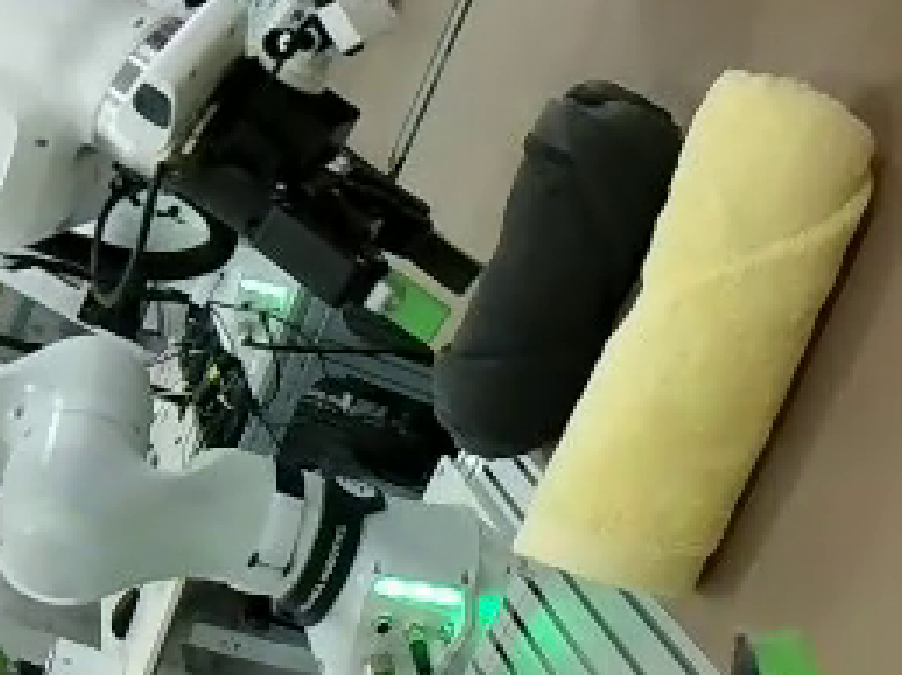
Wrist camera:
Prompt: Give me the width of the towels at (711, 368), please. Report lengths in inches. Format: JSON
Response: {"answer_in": 3}

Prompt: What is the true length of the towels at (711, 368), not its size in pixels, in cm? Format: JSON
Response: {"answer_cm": 21}

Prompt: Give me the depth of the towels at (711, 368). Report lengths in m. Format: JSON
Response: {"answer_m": 0.48}

